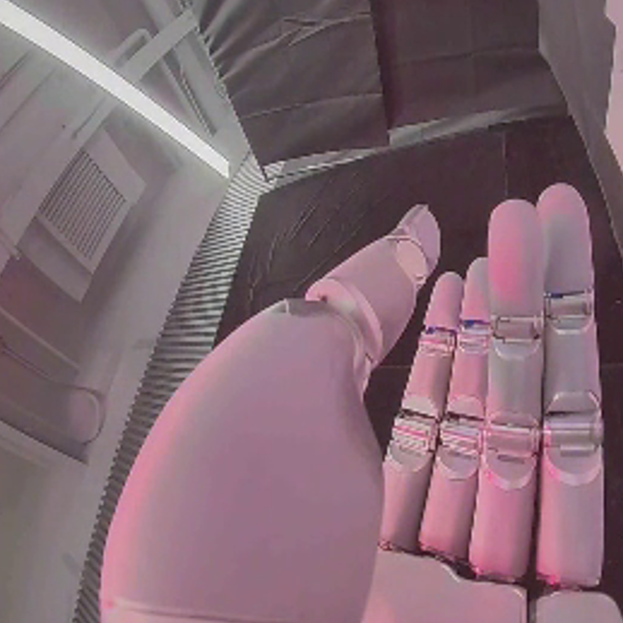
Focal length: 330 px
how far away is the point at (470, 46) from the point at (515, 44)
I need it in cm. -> Around 14.5cm
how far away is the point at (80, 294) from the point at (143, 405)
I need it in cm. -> Around 77.5cm
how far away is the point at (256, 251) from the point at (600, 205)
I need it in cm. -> Around 118.7cm
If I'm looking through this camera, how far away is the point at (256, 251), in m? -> Around 1.306m
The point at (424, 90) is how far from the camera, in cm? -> Around 101.8cm
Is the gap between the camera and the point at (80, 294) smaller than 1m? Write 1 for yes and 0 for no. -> 0
